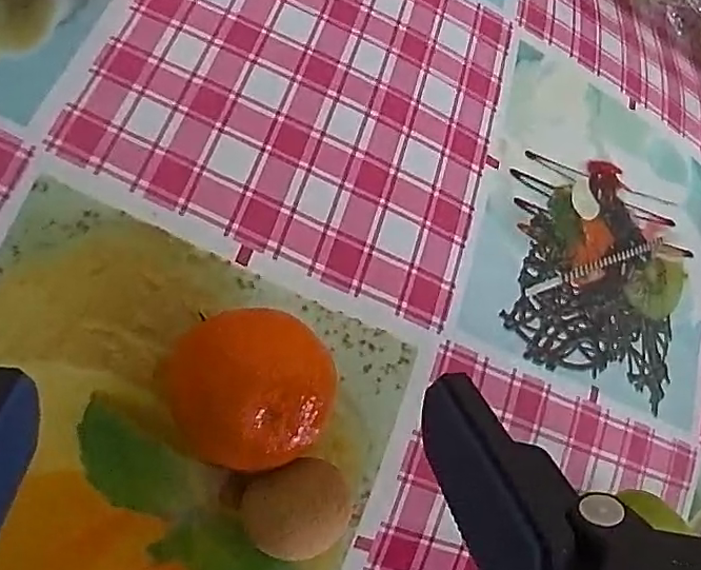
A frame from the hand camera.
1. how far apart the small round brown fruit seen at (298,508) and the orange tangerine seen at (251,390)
3.1 cm.
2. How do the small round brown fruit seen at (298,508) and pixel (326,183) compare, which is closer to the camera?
The small round brown fruit seen at (298,508).
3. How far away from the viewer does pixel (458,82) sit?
21.1 cm.
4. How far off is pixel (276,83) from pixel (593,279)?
12.6 cm.
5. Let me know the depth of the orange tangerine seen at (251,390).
13.0 cm.
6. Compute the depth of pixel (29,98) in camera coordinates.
15.4 cm.
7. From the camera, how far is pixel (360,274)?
18.1 cm.
